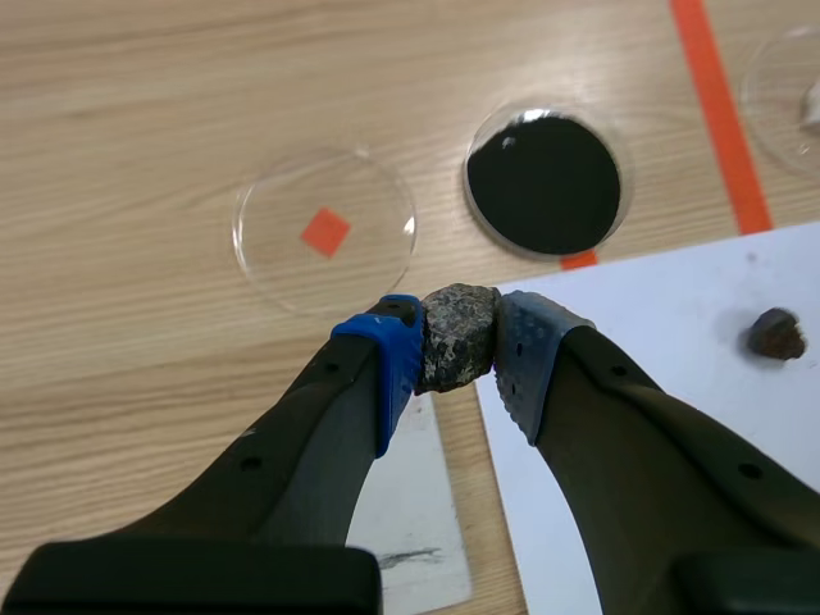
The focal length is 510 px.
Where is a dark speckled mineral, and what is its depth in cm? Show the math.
Position in the image: (460, 336)
Edge pixels: (454, 388), (462, 284)
Apparent size = √((462 - 454)² + (388 - 284)²) = 104 px
True size ≈ 3.0 cm
Depth = focal length · true size / apparent size = 510 · 3.0 / 104 = 14.7 cm
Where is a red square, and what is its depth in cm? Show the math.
Position in the image: (326, 229)
Edge pixels: (314, 248), (338, 216)
Apparent size = √((338 - 314)² + (248 - 216)²) = 40 px
True size ≈ 2.1 cm
Depth = focal length · true size / apparent size = 510 · 2.1 / 40 = 26.8 cm
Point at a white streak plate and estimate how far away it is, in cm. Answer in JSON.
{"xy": [414, 493], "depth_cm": 22.3}
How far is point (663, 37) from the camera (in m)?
0.280
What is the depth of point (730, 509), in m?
0.068
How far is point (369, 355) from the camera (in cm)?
11.0
